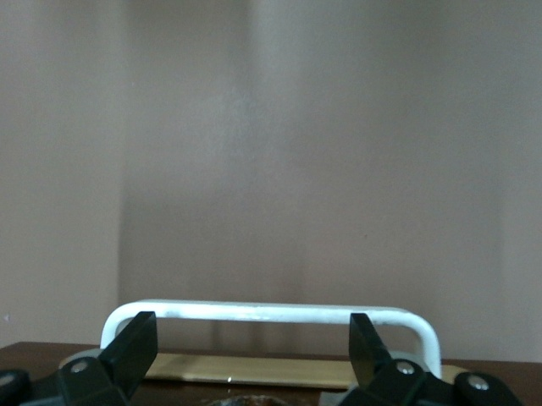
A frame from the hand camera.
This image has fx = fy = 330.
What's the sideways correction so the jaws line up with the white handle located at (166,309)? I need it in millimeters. Maybe 48 millimeters left.
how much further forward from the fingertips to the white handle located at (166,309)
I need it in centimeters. Roughly 1.3 centimeters ahead of the tips.
